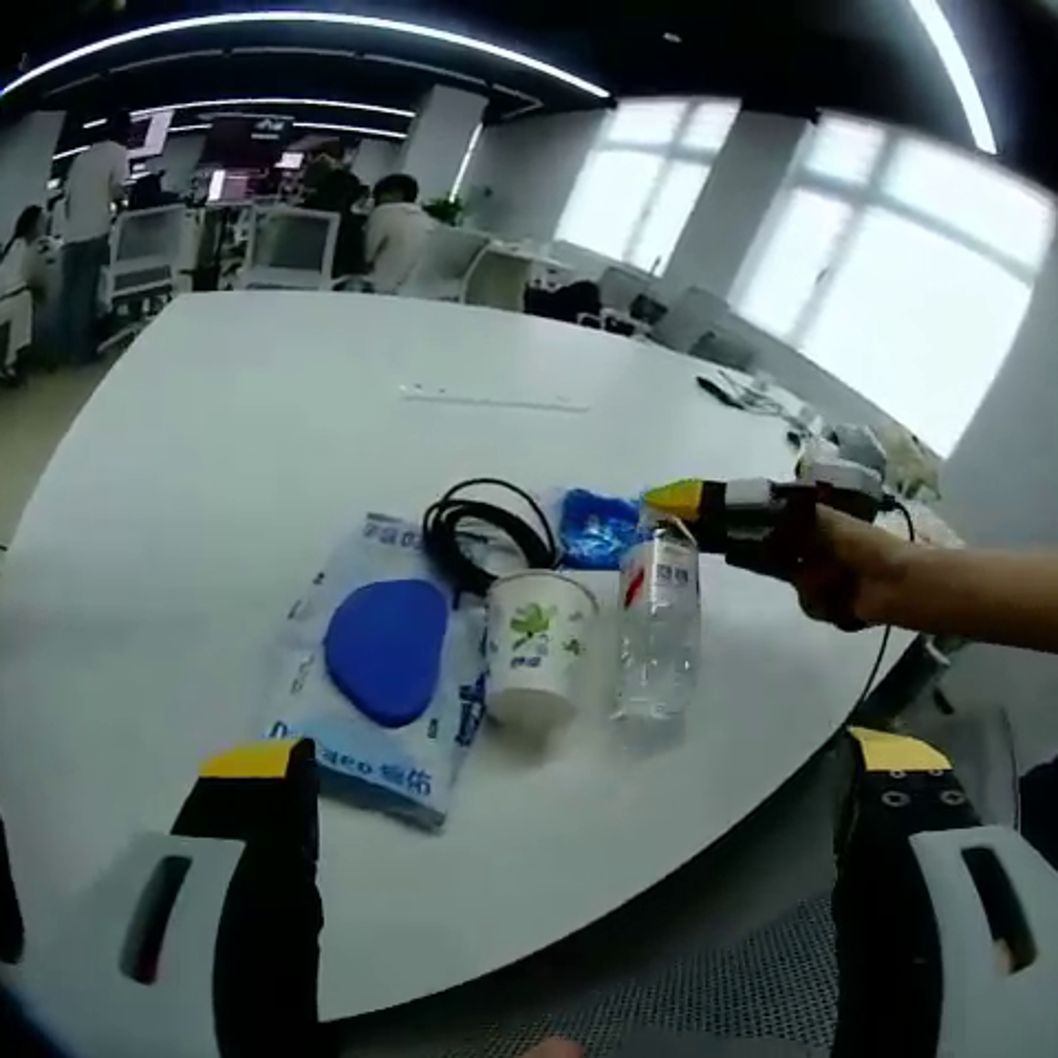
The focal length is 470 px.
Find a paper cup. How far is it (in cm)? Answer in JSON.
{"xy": [543, 611], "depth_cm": 27.2}
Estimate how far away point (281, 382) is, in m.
0.490
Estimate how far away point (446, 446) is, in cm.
49.6
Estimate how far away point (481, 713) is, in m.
0.266
